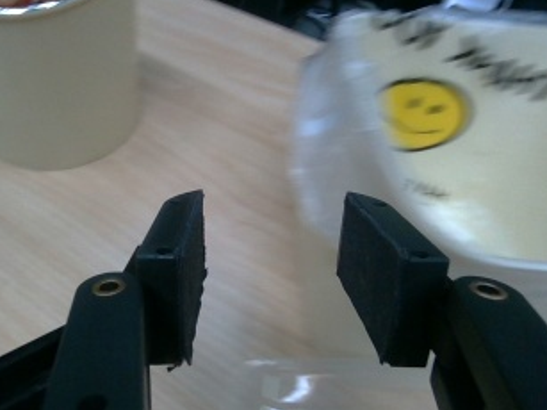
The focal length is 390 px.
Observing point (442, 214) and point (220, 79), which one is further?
point (220, 79)

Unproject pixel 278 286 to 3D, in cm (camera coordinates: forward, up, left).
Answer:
(26.1, -5.4, -0.3)

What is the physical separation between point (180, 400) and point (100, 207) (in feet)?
0.48

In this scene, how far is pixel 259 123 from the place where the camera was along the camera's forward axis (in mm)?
366

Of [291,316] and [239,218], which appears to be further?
[239,218]

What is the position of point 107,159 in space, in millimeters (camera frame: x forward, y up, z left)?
(307, 38, 137)

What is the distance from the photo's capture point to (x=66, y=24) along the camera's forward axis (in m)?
0.21

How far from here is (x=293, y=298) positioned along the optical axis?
256mm

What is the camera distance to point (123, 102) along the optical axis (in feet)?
0.98

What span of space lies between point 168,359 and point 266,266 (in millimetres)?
192

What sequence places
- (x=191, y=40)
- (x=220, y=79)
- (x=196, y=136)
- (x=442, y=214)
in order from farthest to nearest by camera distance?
(x=191, y=40), (x=220, y=79), (x=196, y=136), (x=442, y=214)

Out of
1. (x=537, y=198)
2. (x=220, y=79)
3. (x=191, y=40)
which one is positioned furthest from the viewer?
(x=191, y=40)

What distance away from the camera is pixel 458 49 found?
9.32 inches

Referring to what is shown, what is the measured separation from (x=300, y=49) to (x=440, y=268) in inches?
17.45

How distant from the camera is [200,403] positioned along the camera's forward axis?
0.676 feet

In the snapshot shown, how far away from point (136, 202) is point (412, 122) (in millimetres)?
204

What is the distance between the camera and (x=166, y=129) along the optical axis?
34.1cm

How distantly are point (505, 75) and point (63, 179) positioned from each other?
12.30 inches

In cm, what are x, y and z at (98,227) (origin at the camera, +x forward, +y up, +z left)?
(26.5, -1.6, 12.4)

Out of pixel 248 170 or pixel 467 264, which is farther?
pixel 248 170

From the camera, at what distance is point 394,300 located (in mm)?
78

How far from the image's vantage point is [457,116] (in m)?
0.27

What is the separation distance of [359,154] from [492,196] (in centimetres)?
19.3
